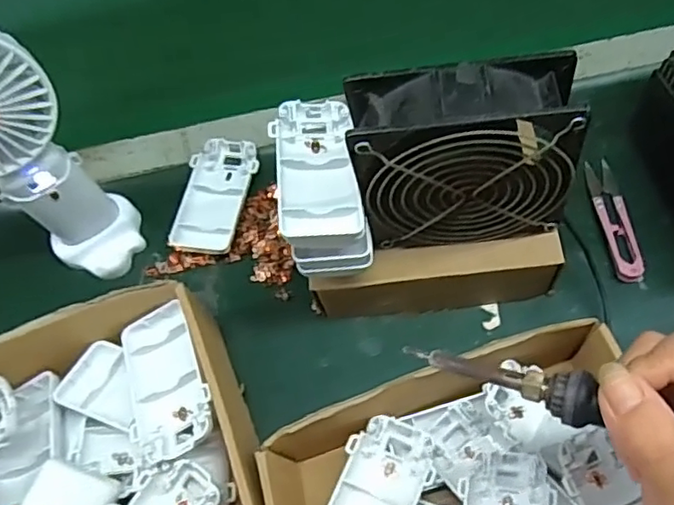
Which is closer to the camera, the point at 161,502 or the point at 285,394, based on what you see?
the point at 161,502

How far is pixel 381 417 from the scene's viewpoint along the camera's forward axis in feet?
1.180

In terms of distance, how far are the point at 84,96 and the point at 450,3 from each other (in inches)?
14.51

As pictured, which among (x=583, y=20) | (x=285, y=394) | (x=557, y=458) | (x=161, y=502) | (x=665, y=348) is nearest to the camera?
(x=665, y=348)

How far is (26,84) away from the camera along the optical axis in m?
0.370

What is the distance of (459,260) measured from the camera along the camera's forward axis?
0.389 m

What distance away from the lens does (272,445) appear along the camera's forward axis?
0.338 m

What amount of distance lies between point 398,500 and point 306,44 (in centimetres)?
46.6

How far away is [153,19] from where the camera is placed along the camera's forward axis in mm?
637

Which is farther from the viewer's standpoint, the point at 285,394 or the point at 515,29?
the point at 515,29

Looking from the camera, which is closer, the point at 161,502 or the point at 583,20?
the point at 161,502

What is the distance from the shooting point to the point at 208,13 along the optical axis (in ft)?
2.115

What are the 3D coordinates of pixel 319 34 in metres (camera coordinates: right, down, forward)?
(-0.015, -0.225, 0.633)

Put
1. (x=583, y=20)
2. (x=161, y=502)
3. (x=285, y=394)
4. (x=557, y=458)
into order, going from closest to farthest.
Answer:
(x=557, y=458) → (x=161, y=502) → (x=285, y=394) → (x=583, y=20)

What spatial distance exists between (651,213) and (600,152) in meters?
0.065

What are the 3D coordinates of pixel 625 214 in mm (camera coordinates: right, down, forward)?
(216, -29, 428)

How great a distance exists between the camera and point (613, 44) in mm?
506

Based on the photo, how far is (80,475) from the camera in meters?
0.359

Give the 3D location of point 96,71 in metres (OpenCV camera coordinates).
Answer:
(-0.222, -0.170, 0.607)

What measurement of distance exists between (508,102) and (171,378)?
255mm

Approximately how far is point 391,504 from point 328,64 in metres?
0.443

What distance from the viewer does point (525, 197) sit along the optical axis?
0.339 metres

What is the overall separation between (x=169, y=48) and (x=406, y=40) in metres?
0.238
